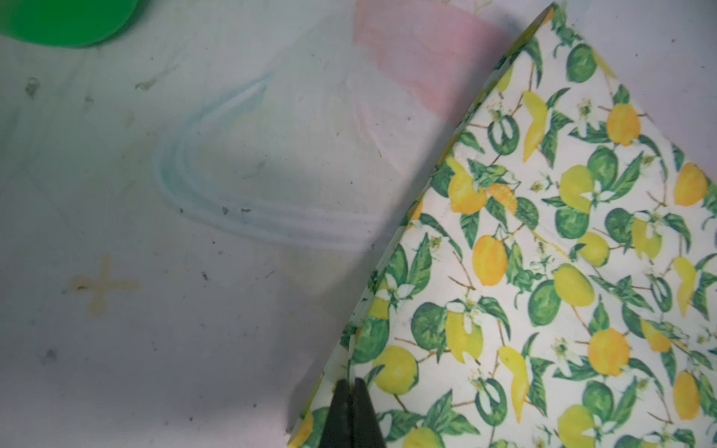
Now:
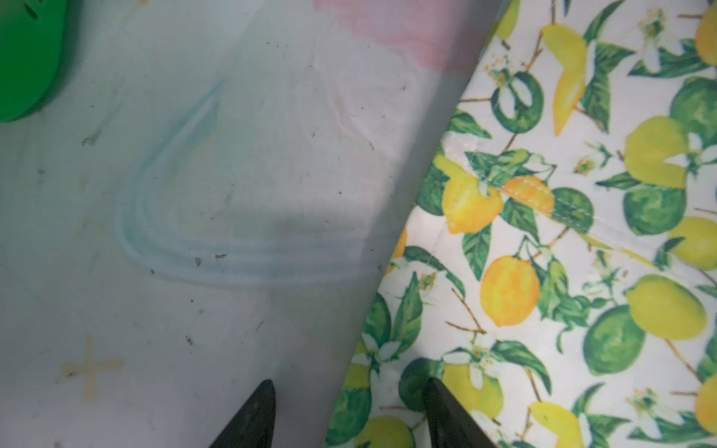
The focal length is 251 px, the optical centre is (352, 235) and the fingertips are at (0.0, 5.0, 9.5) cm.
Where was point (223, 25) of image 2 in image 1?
[279, 31]
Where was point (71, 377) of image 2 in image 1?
[80, 290]
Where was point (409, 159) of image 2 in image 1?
[406, 170]
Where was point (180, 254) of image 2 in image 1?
[210, 201]
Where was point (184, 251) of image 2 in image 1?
[214, 199]
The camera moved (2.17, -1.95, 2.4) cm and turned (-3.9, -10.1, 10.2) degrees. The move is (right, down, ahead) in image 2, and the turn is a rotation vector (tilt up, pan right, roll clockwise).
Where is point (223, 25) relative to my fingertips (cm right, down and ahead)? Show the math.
Same point in image 1: (279, 31)
Lens distortion: small
Without the rotation = (279, 31) rotated by (3.9, 10.1, -10.2) degrees = (286, 25)
Parallax in x = 286 - 223 = 63 px
Pixels from centre = 286 - 352 = -66 px
Depth = (focal length × move right - pixels from centre × move ahead) / parallax = (251 × 2.17 - (-66) × 2.4) / 63 = (544.67 - (-158.4)) / 63 = 703.07 / 63 = 11.2 cm
Right of the camera ≈ -5.7 cm
Down from the camera ≈ -8.8 cm
Offset = (right, down, depth) - fingertips = (-5.7, -8.8, 11.2) - (0.0, 5.0, 9.5) = (-5.7, -13.8, 1.7) cm
Between the fingers? no
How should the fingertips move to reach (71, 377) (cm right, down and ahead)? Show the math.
Same point in image 1: (80, 290)
Lens distortion: small
Without the rotation = (80, 290) rotated by (3.9, 10.1, -10.2) degrees = (174, 302)
Parallax in x = 174 - 71 = 103 px
Pixels from centre = 174 - 352 = -178 px
Depth = (focal length × move right - pixels from centre × move ahead) / parallax = (251 × 2.17 - (-178) × 2.4) / 103 = (544.67 - (-427.2)) / 103 = 971.87 / 103 = 9.4 cm
Right of the camera ≈ -10.6 cm
Down from the camera ≈ 5.0 cm
Offset = (right, down, depth) - fingertips = (-10.6, 5.0, 9.4) - (0.0, 5.0, 9.5) = (-10.6, 0.0, -0.1) cm
Between the fingers? no
